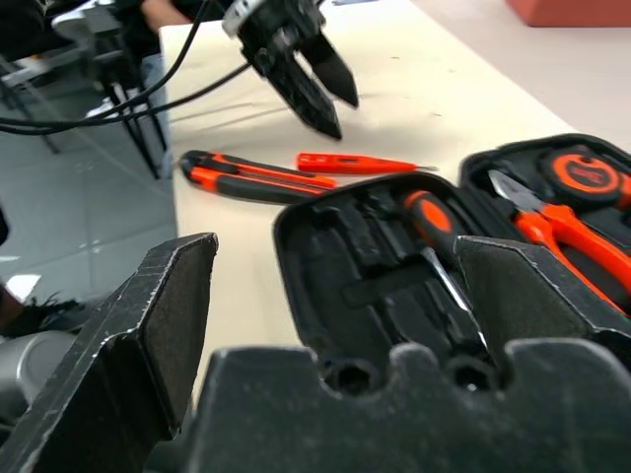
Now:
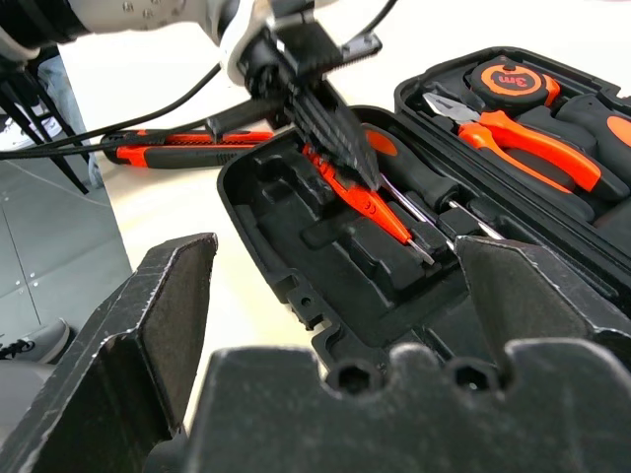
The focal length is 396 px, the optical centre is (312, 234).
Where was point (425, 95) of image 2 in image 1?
[490, 171]
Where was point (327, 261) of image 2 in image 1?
[360, 323]
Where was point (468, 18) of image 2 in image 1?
[556, 93]
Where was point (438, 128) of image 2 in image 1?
[496, 211]
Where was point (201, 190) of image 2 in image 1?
[258, 225]
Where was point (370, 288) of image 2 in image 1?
hidden
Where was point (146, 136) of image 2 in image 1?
[220, 162]
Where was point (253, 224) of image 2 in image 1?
[298, 272]
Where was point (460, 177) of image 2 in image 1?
hidden
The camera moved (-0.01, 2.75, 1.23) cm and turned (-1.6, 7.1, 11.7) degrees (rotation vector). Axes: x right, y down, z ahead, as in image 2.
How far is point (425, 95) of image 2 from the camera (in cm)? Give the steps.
Match in image 1: (490, 171)
Lens distortion: small
With the camera's turn undone = (490, 171) rotated by (1.6, -7.1, -11.7) degrees = (418, 134)
Shift in y = 134 - 95 = 39 px
Pixels from centre = 134 - 234 = -100 px
Depth = (focal length · move down - pixels from centre · move ahead) / shift = (396 · 2.75 - (-100) · 1.23) / 39 = (1089 - (-123)) / 39 = 1212 / 39 = 31.1 cm
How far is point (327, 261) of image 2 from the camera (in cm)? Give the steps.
Match in image 1: (360, 323)
Lens distortion: small
With the camera's turn undone = (360, 323) rotated by (1.6, -7.1, -11.7) degrees = (327, 304)
Shift in y = 304 - 261 = 43 px
Pixels from centre = 304 - 234 = 70 px
Depth = (focal length · move down - pixels from centre · move ahead) / shift = (396 · 2.75 - 70 · 1.23) / 43 = (1089 - 86.1) / 43 = 1002.9 / 43 = 23.3 cm
